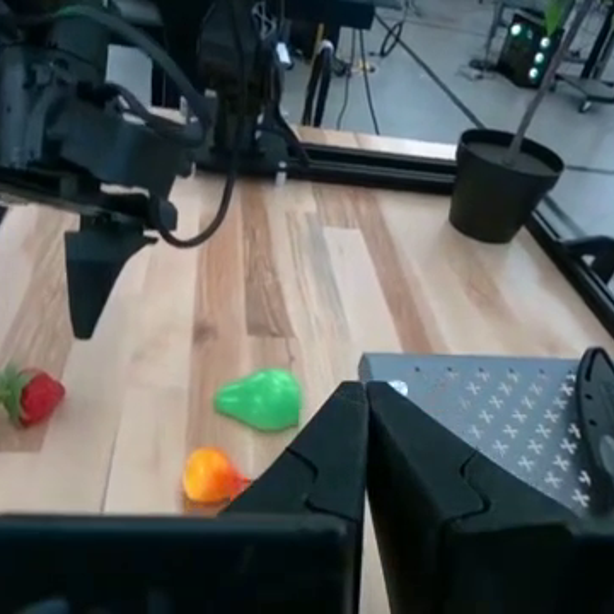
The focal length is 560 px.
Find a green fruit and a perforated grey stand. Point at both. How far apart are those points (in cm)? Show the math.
Green fruit: at (256, 399), depth ≈ 38.1 cm
Perforated grey stand: at (495, 398), depth ≈ 24.7 cm
Difference in the image plane ≈ 12.2 cm
Depth difference = 38.1 - 24.7 = 13.4 cm
Straight-line distance = √(difference in the image plane² + depth difference²) = √(12.2² + 13.4²) = 18.1 cm
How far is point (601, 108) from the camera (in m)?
4.491
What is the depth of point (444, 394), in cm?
24.2
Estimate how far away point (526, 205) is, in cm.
61.0
